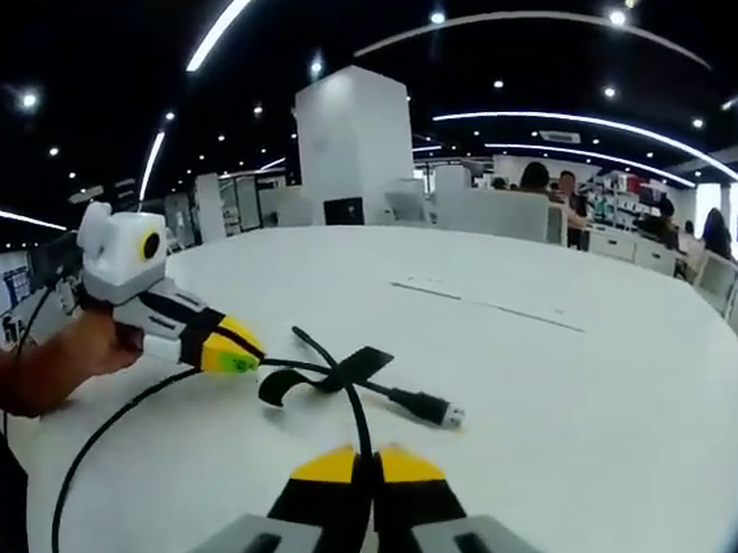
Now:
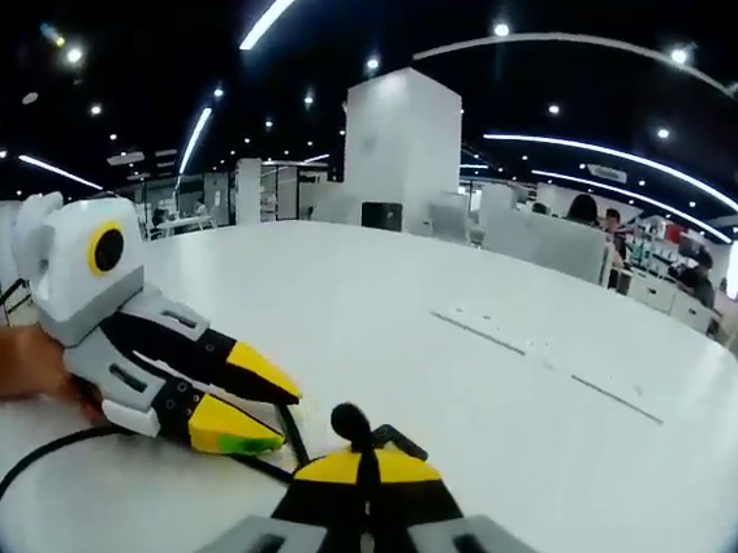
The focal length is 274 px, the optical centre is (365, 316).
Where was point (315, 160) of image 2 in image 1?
[271, 166]
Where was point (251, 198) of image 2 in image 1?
[214, 213]
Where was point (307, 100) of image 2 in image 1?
[257, 110]
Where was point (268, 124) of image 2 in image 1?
[221, 138]
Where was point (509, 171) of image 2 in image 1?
[462, 148]
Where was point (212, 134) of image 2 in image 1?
[167, 157]
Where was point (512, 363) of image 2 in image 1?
[453, 304]
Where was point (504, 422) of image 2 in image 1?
[446, 335]
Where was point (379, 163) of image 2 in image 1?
[334, 161]
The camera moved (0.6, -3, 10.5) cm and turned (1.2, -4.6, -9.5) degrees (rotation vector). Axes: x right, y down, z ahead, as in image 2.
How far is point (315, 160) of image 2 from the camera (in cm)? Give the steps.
Same point in image 1: (271, 166)
Lens distortion: too large to triangulate
Depth: about 564.3 cm
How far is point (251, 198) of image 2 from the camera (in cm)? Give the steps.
Same point in image 1: (214, 213)
Lens distortion: too large to triangulate
Depth: about 634.7 cm
